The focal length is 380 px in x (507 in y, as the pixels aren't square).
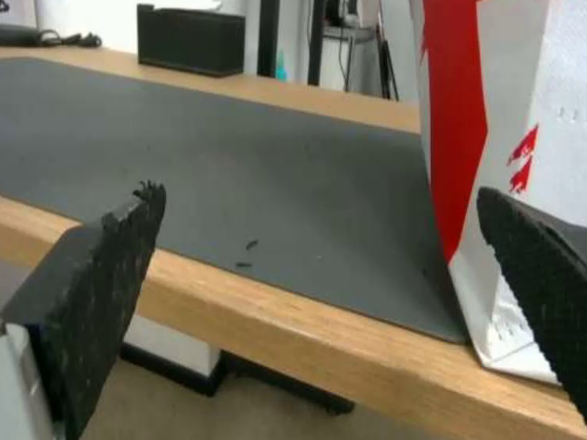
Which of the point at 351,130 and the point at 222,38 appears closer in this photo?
the point at 351,130

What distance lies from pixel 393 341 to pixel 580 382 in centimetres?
11.1

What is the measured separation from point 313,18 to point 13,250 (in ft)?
4.350

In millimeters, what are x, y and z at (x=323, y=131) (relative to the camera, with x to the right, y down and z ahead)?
(41, -91, 519)

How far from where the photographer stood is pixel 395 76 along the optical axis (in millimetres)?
2857

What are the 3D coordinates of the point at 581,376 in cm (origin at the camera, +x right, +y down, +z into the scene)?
(6.6, 2.7, 8.6)

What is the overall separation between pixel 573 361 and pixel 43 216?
31.4 cm

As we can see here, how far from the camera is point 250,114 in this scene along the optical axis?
0.552m

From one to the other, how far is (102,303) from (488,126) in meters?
0.166

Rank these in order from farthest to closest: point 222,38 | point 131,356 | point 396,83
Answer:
point 396,83 > point 131,356 > point 222,38

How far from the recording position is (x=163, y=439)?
1.133m

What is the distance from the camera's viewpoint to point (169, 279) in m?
0.221

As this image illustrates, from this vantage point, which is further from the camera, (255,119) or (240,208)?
(255,119)

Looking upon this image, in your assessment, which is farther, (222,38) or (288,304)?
(222,38)

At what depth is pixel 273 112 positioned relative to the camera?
575 millimetres

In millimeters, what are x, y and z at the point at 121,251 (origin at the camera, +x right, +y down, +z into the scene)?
(-48, 7, 107)

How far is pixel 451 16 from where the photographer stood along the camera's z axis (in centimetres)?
19.0

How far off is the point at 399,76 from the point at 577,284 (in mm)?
2979

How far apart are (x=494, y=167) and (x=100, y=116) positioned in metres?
0.467

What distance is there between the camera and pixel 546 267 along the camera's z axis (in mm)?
97

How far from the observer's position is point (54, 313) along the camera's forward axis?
79 mm

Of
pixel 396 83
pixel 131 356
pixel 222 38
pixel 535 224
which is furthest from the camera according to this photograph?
pixel 396 83

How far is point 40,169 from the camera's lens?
33.9 cm
